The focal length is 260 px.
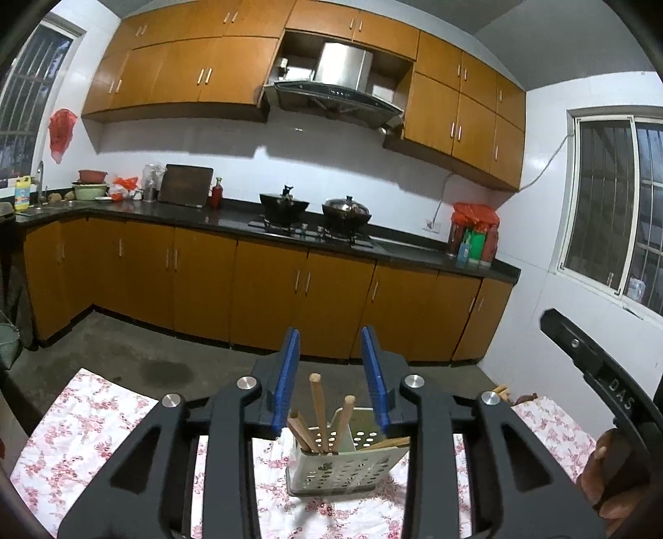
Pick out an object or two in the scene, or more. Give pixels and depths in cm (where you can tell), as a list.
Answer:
- pink floral tablecloth (83, 423)
- pale perforated plastic utensil holder (344, 473): 23.7 cm

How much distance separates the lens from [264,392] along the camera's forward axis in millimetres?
81

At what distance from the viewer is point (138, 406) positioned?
0.297 m

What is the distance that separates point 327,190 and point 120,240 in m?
1.489

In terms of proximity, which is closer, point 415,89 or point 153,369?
point 153,369

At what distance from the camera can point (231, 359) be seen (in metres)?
1.405

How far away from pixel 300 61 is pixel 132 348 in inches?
92.07

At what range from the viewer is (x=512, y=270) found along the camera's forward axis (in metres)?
1.652

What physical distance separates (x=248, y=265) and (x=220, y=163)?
91.9 cm

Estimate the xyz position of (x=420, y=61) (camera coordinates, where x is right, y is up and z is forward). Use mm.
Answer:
(629, 1456, 1269)

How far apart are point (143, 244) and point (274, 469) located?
1.450 m

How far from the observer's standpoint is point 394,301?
151.1cm

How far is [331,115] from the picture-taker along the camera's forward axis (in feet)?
5.282

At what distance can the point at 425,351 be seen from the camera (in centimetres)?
166.9

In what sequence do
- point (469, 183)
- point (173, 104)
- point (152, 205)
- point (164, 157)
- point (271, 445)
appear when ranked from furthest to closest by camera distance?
point (469, 183) > point (164, 157) > point (152, 205) > point (173, 104) > point (271, 445)

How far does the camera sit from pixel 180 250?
1.256m

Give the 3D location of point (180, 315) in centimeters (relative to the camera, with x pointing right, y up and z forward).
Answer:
(-93.0, -28.7, 137.0)

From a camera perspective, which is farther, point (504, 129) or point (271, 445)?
point (504, 129)
